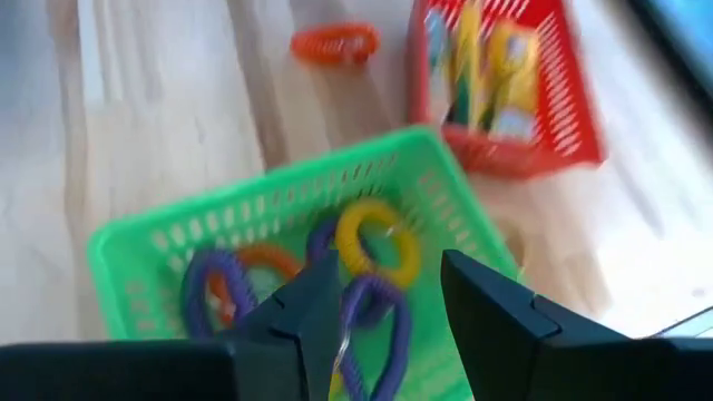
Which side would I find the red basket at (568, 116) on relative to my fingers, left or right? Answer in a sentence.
Relative to the end effector, the red basket at (568, 116) falls on the right.

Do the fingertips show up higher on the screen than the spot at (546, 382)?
Yes.

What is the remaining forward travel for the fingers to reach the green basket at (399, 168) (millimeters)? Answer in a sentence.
Projected onto the approach axis, the distance from the fingertips to the green basket at (399, 168) comes to 91 mm.

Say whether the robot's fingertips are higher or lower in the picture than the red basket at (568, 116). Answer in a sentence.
In the picture, the robot's fingertips appear lower than the red basket at (568, 116).

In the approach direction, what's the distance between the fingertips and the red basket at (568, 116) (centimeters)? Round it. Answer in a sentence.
For the fingertips to be even with the red basket at (568, 116), the arm must advance 14 cm.

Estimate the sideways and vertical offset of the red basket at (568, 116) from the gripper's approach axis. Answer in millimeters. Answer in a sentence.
The in-plane displacement from the gripper axis to the red basket at (568, 116) amounts to 122 mm right and 25 mm up.

